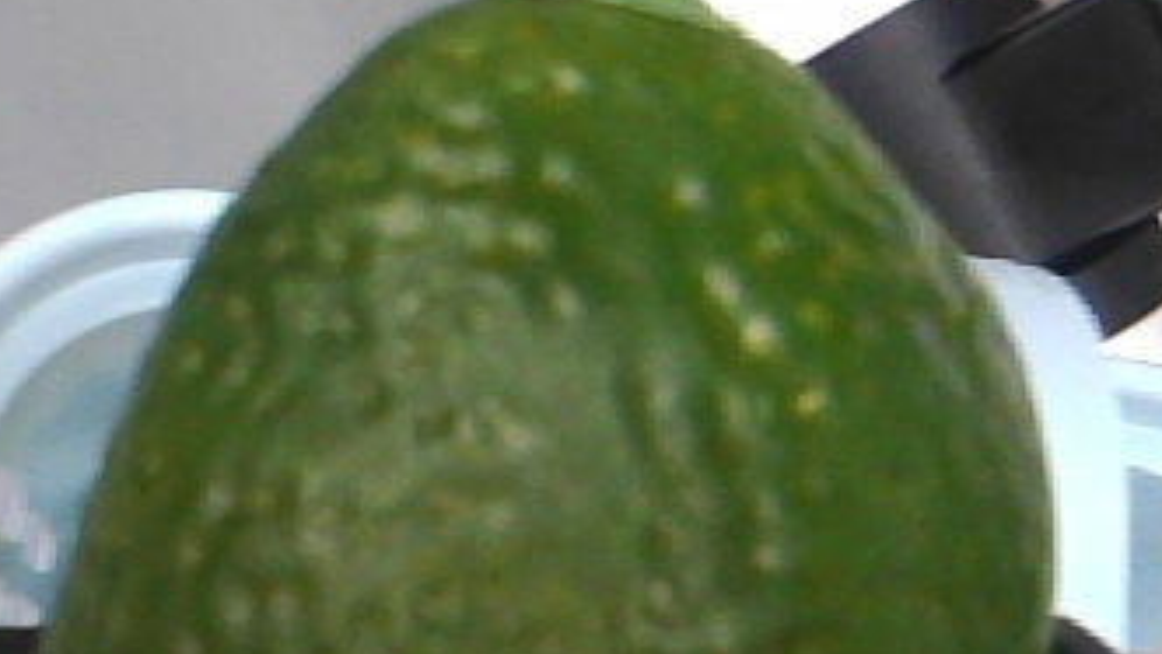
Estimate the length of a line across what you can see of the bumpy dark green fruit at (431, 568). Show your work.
Physical size ≈ 5.5 cm
Edge pixels: (71, 568), (1051, 568)
Apparent size = 1051 - 71 = 980 px
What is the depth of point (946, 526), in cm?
9.1
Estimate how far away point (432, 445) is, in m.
0.084
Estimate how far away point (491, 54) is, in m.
0.097
